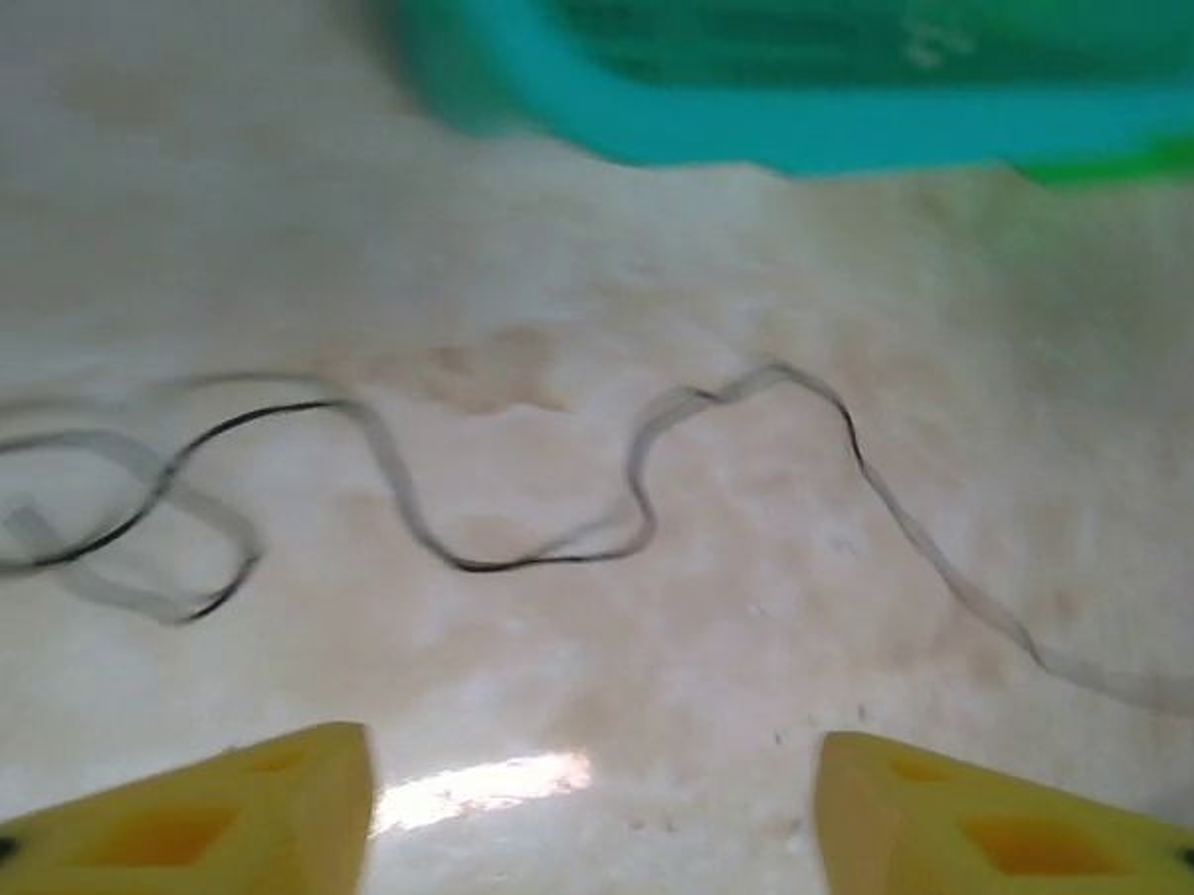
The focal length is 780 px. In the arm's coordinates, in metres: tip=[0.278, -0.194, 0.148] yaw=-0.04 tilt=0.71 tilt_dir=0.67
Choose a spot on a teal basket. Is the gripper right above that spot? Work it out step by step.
Teal basket: pixel (979, 107)
Where the gripper would land: (316, 603)
Gap right in the picture ≈ 0.118 m
Gap up in the picture ≈ 0.119 m
Picture right, in the arm's axes = (cos(yaw), sin(yaw)) = (cos(-0.04), sin(-0.04)) = (0.999, -0.040)
Picture up, in the arm's axes = (-sin(yaw), cos(yaw)) = (0.040, 0.999)
Move = gap right · picture right + gap up · picture up = 0.118 · (0.999, -0.040) + 0.119 · (0.040, 0.999) = (0.123, 0.114) m
Target = tip + move = (0.278, -0.194) + (0.123, 0.114) = (0.401, -0.080) m
Distance to move = √(0.123² + 0.114²) = 0.168 m
Lined up (within 0.02 m)? 0.168 ≥ 0.02, so no
